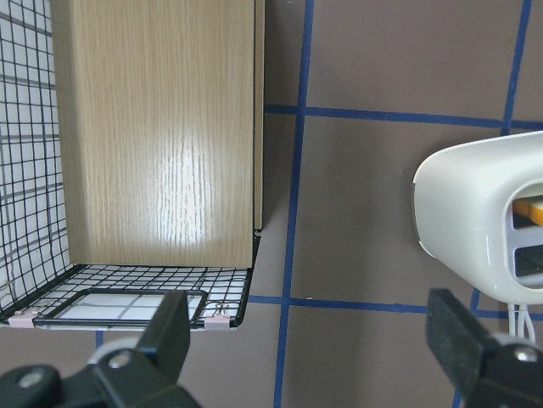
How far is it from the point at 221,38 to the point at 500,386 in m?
0.417

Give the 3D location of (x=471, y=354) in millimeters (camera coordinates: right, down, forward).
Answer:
(57, 44, 113)

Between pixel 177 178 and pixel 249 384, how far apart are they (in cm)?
28.0

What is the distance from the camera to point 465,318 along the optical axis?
121 millimetres

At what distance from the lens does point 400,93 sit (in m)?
0.462

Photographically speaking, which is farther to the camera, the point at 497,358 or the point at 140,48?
the point at 140,48

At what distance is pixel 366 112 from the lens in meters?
0.465

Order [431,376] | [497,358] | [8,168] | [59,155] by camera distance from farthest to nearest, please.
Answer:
1. [431,376]
2. [59,155]
3. [8,168]
4. [497,358]

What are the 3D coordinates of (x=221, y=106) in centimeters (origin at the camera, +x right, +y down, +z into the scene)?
(-5.9, -10.7, 43.6)

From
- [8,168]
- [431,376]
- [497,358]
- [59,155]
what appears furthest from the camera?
[431,376]

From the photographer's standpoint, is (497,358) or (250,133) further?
(250,133)

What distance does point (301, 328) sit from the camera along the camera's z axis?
19.59 inches

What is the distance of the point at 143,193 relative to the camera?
1.406 feet

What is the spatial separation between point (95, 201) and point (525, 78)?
1.687 ft

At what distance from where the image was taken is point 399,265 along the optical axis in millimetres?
487

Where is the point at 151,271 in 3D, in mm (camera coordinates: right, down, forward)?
(-140, 77, 444)

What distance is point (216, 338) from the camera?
0.498 metres

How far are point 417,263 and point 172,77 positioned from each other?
14.13 inches

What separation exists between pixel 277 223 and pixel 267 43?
8.28 inches

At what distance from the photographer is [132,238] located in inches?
17.22

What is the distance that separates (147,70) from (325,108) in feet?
0.664

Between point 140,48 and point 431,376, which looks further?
point 431,376

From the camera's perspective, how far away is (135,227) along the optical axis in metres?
0.435
